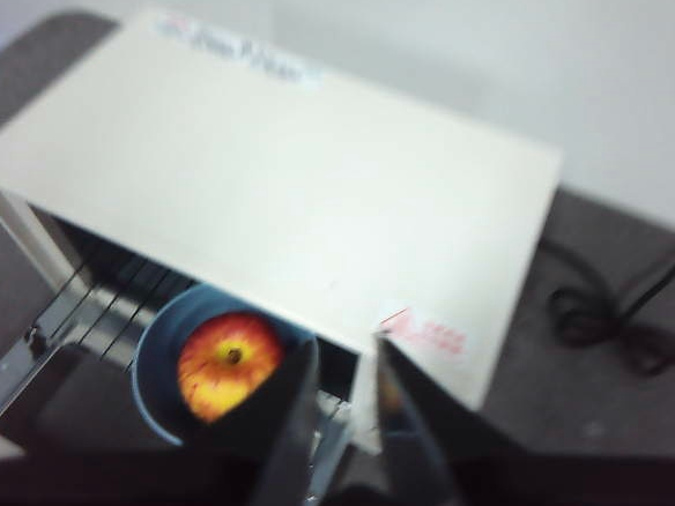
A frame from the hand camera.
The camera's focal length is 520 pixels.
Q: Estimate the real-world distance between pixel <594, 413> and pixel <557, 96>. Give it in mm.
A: roughly 316 millimeters
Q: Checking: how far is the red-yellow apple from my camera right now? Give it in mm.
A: roughly 342 millimeters
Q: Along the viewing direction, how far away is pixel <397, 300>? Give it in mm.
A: roughly 298 millimeters
